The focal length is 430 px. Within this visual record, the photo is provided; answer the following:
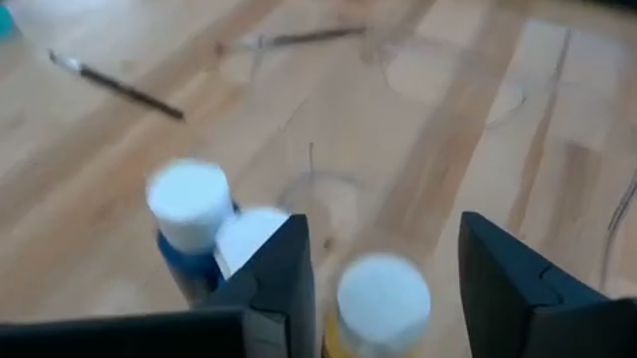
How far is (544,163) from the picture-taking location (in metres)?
0.299

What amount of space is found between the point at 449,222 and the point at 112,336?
24.9 centimetres

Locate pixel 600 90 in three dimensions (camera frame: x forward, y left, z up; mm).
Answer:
(353, -242, 76)

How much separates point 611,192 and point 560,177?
3.4 cm

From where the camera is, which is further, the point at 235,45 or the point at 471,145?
the point at 235,45

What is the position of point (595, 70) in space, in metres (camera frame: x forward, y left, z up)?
(0.371, -0.250, 0.098)

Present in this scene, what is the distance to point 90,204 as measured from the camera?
0.270 metres

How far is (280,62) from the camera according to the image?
36.4cm

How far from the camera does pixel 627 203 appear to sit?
27.8 cm

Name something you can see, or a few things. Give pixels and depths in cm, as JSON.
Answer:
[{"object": "small yellow-bodied bottle", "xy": [370, 320], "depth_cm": 12.2}]

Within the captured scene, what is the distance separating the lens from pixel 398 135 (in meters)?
0.313

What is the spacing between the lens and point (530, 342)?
2.54 inches

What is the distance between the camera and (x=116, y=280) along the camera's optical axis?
239mm

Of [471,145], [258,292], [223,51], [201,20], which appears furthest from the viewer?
[201,20]

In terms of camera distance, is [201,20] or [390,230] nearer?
[390,230]

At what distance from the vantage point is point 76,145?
301mm

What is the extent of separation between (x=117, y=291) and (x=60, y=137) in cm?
13.4

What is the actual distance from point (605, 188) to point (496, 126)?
8.5 centimetres
